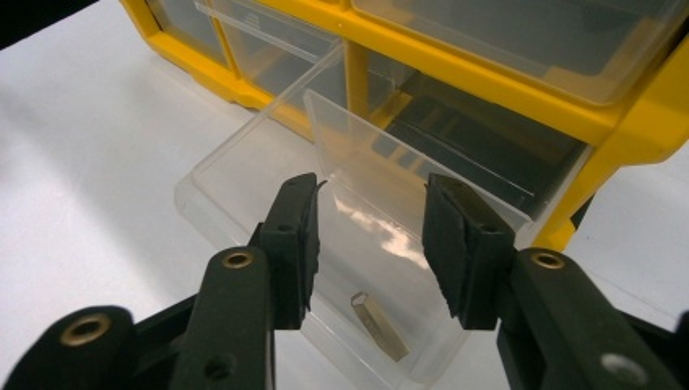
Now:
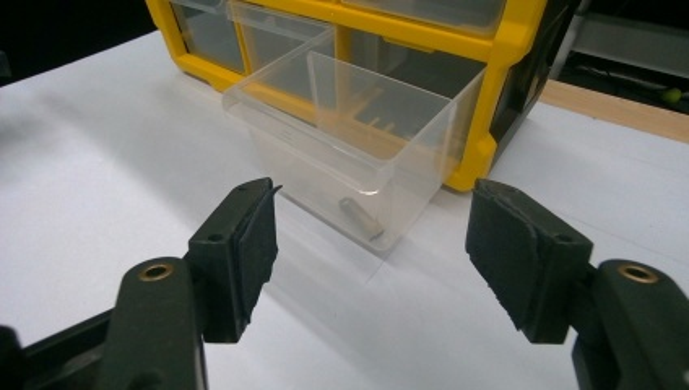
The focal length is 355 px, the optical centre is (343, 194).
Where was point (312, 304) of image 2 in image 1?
out of view
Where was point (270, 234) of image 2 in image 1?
on the gripper
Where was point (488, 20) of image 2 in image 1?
[610, 84]
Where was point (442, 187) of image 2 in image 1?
hidden
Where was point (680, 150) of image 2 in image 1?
out of view
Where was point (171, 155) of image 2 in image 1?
[144, 188]
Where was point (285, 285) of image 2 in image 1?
out of view
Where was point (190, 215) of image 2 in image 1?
[167, 286]
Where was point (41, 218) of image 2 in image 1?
out of view
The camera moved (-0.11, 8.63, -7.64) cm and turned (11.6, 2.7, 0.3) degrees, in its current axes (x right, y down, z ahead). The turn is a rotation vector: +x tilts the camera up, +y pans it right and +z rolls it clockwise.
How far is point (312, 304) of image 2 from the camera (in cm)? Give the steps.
In image 1: out of view, so can't triangulate
Depth by eye ≈ 22.3 cm
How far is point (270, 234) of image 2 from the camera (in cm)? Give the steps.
In image 1: it moves with the camera, so can't triangulate
Depth by eye ≈ 9.6 cm
